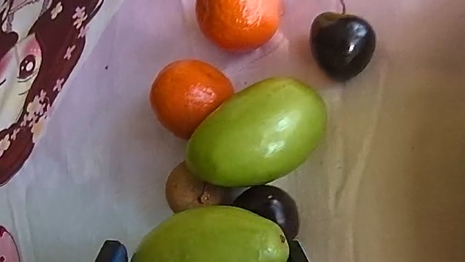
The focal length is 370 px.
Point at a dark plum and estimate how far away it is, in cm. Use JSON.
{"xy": [271, 206], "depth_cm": 13.1}
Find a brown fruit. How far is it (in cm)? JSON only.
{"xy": [190, 191], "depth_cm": 14.7}
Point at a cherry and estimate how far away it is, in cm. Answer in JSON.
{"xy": [341, 43], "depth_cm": 13.3}
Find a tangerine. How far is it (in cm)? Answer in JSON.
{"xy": [190, 96], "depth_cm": 14.8}
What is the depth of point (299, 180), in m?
0.145
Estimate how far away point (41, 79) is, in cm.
25.0
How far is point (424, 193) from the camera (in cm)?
11.8
